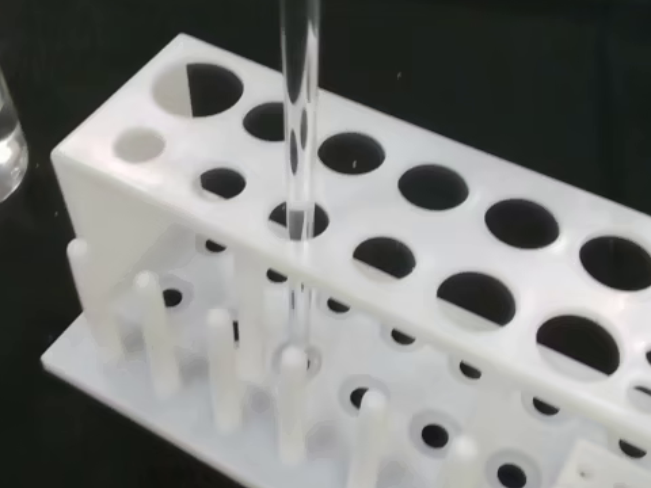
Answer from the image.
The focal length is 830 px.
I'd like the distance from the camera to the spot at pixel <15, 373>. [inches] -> About 12.1 in.
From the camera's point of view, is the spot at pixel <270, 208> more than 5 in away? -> Yes.
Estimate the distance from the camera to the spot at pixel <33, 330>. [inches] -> About 12.6 in.
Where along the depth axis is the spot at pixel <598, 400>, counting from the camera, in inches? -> About 8.2 in.
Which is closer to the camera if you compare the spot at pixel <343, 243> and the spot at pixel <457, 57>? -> The spot at pixel <343, 243>.
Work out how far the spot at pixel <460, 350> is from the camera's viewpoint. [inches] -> About 8.6 in.
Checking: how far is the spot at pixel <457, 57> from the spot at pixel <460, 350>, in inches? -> About 9.9 in.
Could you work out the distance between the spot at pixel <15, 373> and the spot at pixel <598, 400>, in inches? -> About 8.2 in.
